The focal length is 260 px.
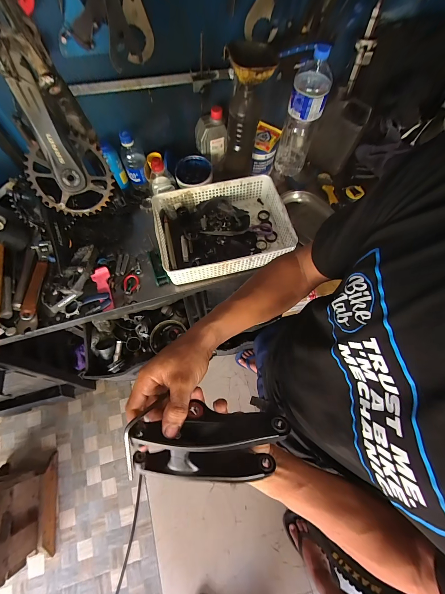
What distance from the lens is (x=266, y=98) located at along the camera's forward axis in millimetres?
661

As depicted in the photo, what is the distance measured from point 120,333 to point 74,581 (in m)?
1.175

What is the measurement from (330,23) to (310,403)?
75.5 centimetres

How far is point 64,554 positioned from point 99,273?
128.6cm

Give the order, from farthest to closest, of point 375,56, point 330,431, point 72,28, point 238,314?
point 375,56 > point 72,28 > point 238,314 > point 330,431

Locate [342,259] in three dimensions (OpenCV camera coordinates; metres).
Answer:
(0.146, -0.045, 0.314)

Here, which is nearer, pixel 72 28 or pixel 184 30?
pixel 72 28

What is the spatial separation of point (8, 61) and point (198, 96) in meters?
0.431

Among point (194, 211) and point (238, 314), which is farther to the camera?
point (194, 211)

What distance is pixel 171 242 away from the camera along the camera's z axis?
69.6 centimetres

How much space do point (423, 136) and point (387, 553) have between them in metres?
0.941

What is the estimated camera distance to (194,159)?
0.734 metres

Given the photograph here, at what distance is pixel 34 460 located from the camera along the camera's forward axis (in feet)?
4.105

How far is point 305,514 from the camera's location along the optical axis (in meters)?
0.350

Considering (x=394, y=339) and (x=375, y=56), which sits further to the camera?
(x=375, y=56)

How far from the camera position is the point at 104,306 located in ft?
2.073

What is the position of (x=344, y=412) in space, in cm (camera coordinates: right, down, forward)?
(13.7, 13.1, 29.1)

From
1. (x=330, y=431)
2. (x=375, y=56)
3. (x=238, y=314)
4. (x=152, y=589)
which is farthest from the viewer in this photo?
(x=152, y=589)

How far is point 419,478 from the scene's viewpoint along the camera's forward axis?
0.201 meters

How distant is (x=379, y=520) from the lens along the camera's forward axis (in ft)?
1.090

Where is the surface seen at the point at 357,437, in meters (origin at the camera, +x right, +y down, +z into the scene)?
(0.139, 0.144, 0.266)

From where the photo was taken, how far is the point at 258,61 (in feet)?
1.949

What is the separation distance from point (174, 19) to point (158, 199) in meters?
0.387
